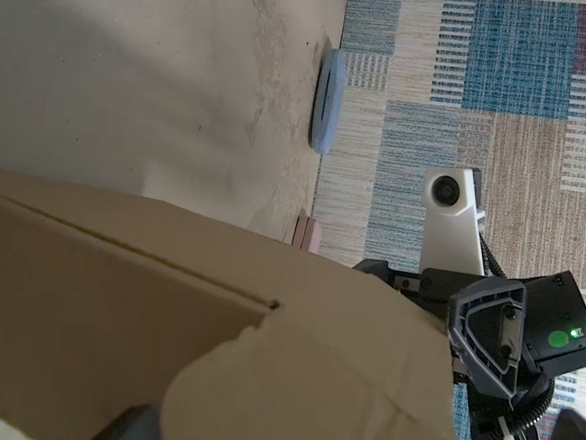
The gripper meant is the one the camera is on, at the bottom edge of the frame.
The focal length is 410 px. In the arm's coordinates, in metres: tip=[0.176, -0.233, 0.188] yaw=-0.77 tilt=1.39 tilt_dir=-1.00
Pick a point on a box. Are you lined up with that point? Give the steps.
Box: at (75, 304)
Going straight down, the gripper lands at: (105, 383)
Offset right in the picture: about 0.011 m (measured parallel to the ground, though from here the point appears left of the landing spot)
Offset up in the picture: about 0.013 m
Picture right, in the arm's axes = (cos(yaw), sin(yaw)) = (cos(-0.77), sin(-0.77)) = (0.718, -0.696)
Picture up, in the arm's axes = (-sin(yaw), cos(yaw)) = (0.696, 0.718)
Move = offset right * picture right + offset up * picture up = 0.011 * (0.718, -0.696) + 0.013 * (0.696, 0.718) = (0.017, 0.002) m
Target = tip + move = (0.176, -0.233) + (0.017, 0.002) = (0.193, -0.231) m
Length of the move = sqrt(0.017^2 + 0.002^2) = 0.017 m
Lined up (within 0.02 m)? 0.017 < 0.02, so yes
